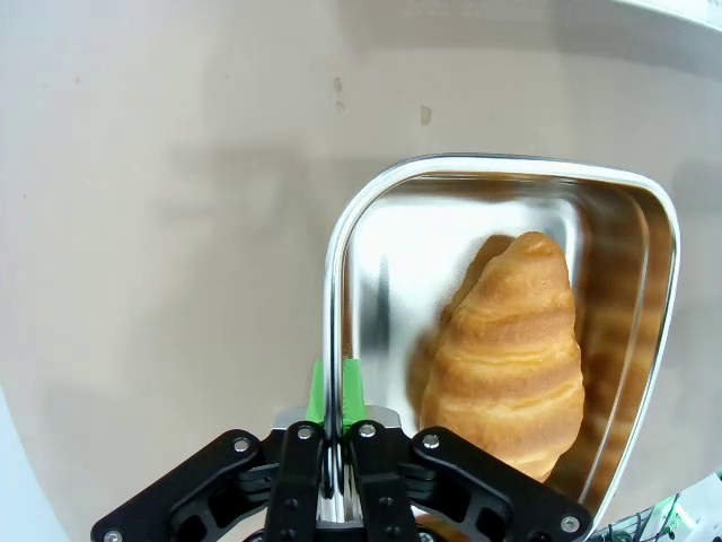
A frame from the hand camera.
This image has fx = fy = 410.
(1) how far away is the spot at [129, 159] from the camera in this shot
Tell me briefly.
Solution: It's 23.6 centimetres away.
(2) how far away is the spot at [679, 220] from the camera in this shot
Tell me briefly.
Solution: It's 27.5 centimetres away.
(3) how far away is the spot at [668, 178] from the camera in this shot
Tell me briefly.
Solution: It's 26.6 centimetres away.
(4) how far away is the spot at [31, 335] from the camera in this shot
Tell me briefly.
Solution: It's 25.2 centimetres away.
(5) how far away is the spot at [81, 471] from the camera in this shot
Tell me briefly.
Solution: It's 27.7 centimetres away.
